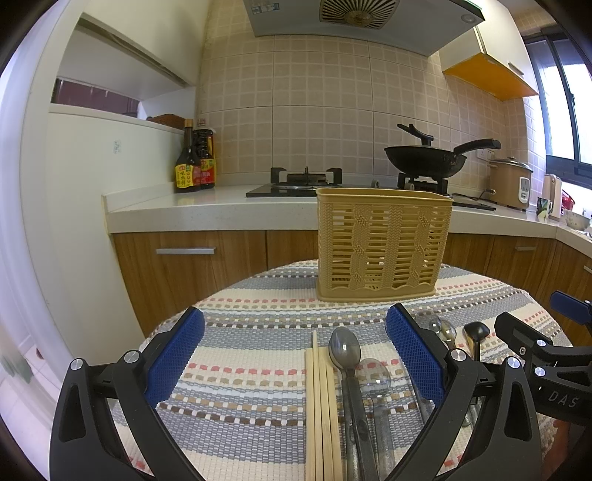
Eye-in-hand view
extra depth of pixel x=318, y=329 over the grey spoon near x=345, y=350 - 6 cm
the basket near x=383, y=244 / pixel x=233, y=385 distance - 23 cm
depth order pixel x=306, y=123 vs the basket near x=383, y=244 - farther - Pixel x=306, y=123
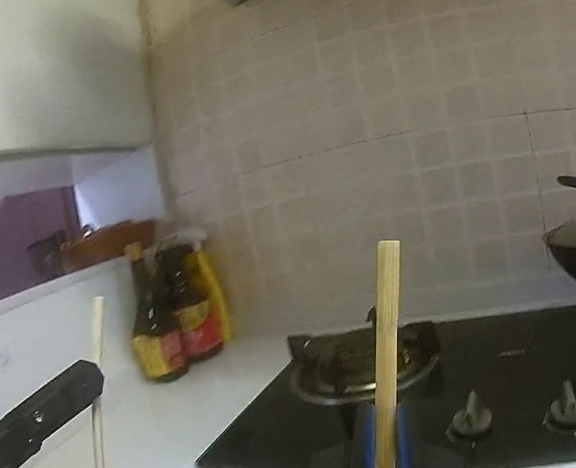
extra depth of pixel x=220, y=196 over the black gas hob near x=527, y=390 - 57 cm
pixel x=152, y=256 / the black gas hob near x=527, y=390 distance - 73 cm
